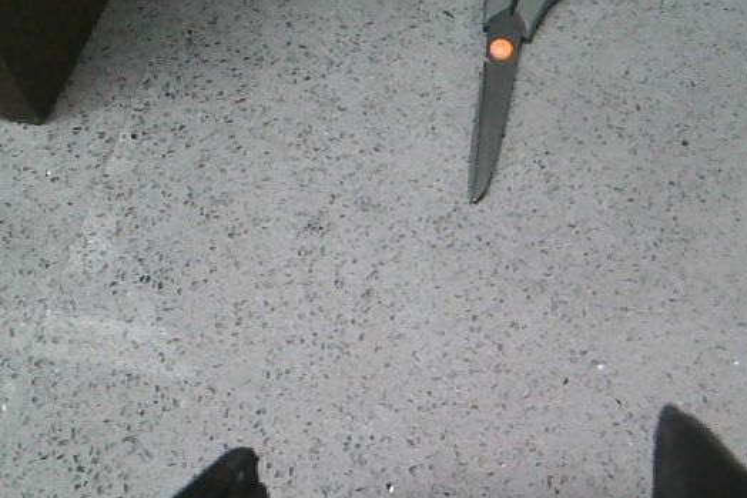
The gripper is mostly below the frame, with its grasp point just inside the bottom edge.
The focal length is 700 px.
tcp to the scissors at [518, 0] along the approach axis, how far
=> 268 millimeters more.
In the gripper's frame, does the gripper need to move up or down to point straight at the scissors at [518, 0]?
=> The gripper should go up.
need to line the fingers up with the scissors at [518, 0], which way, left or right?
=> Hmm, right.
